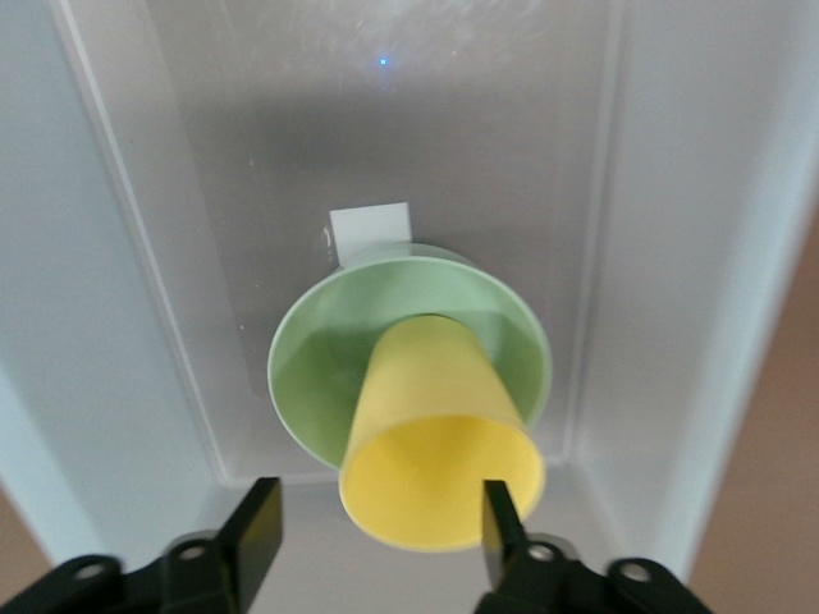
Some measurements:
Query: Is the yellow cup to the gripper's left or to its right? Return JSON.
Result: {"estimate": "right"}
Query: how much further forward from the gripper tips to the yellow cup
(Unit: inches) Return JSON.
Result: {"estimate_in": 3.0}
